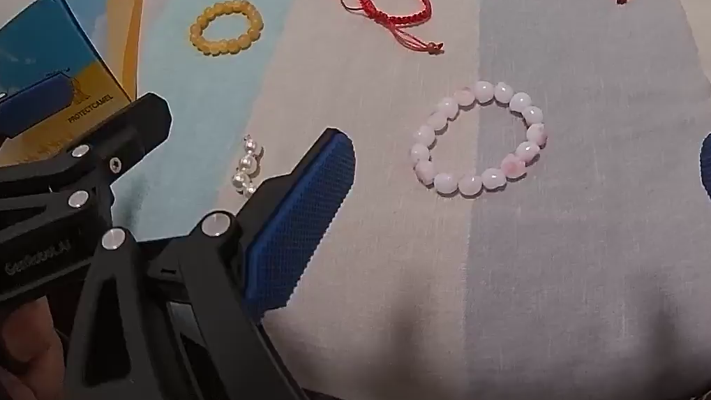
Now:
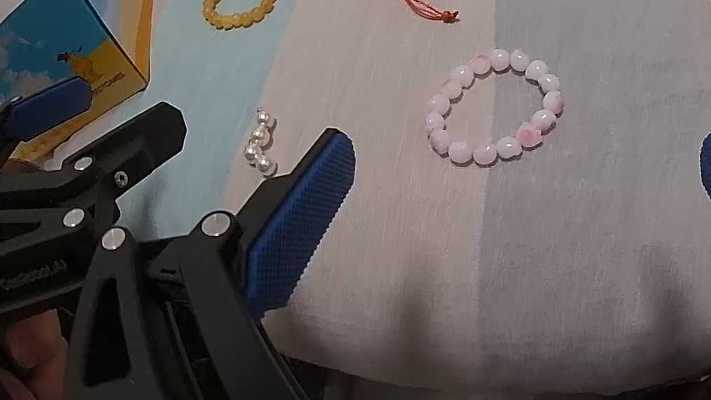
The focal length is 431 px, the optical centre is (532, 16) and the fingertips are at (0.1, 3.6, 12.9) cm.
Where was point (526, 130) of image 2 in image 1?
[510, 161]
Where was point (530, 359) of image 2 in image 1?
[518, 384]
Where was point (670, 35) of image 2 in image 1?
[653, 66]
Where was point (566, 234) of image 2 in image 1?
[551, 263]
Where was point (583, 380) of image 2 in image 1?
out of view
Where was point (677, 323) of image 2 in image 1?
[663, 347]
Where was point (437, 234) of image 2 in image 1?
[424, 263]
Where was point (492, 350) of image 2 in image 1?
[479, 375]
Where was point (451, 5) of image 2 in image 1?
[435, 37]
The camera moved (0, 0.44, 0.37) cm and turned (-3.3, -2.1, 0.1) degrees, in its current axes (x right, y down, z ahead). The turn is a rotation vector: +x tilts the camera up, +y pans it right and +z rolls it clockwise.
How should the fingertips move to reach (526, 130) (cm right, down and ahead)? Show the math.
In image 1: (510, 161)
Lens distortion: small
Corrected for the turn = (510, 161) rotated by (3.3, 2.1, -0.1) degrees = (526, 134)
Shift in y = 134 − 130 = 4 px, too small to triangulate
Depth by eye ≈ 21.2 cm
Right of the camera ≈ -0.3 cm
Down from the camera ≈ 5.8 cm
From the fingertips = (right, down, depth) − fingertips = (-0.3, 5.8, 21.2) − (0.1, 3.6, 12.9) = (-0.4, 2.2, 8.3) cm
Would the fingertips close on that exact spot? no
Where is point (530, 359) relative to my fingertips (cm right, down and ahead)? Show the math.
In image 1: (518, 384)
Lens distortion: too large to triangulate
Depth by eye ≈ 13.7 cm
Right of the camera ≈ -0.1 cm
Down from the camera ≈ 14.3 cm
From the fingertips = (right, down, depth) − fingertips = (-0.1, 14.3, 13.7) − (0.1, 3.6, 12.9) = (-0.2, 10.7, 0.8) cm
Would the fingertips close on that exact spot? no
